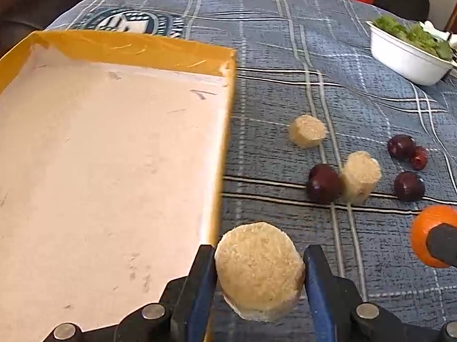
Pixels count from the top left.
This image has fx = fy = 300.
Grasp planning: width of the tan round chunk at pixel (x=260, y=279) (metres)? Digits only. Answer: 0.033
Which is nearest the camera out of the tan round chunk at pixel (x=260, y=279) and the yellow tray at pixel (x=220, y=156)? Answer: tan round chunk
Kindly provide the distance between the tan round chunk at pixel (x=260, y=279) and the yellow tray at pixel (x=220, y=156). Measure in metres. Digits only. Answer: 0.099
